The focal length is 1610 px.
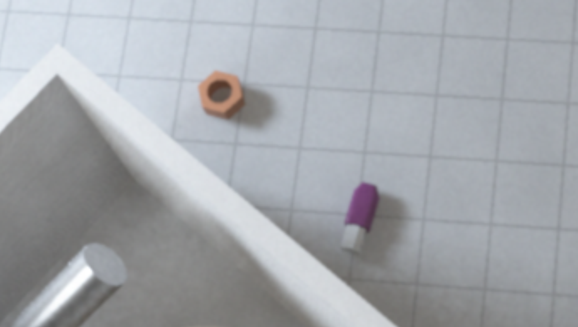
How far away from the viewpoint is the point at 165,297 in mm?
984

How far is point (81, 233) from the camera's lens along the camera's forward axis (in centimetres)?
100.4

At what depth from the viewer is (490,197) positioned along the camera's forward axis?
38.45 inches

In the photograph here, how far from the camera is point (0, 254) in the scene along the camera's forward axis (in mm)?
939
